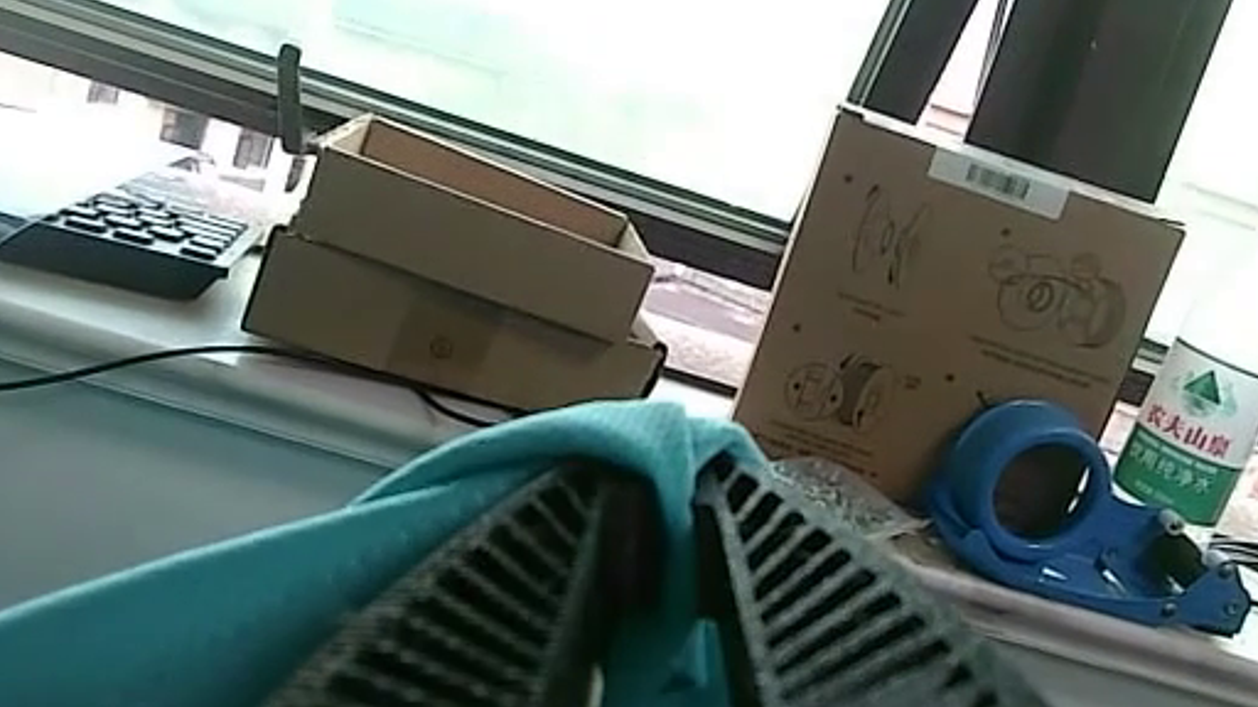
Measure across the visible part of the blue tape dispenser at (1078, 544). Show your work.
True size ≈ 14.9 cm
Endpoints: (960, 436), (1164, 624)
Size in the image = √((1164 - 960)² + (624 - 436)²) = 277 px
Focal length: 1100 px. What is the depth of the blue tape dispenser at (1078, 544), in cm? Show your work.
Depth = focal length × true size / size in the image = 1100 × 14.9 / 277 = 59.2 cm
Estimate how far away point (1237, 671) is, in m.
0.607
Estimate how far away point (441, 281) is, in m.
0.564
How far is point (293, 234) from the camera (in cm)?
54.9
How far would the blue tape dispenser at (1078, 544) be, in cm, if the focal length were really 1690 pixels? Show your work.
Depth = focal length × true size / size in the image = 1690 × 14.9 / 277 = 90.9 cm
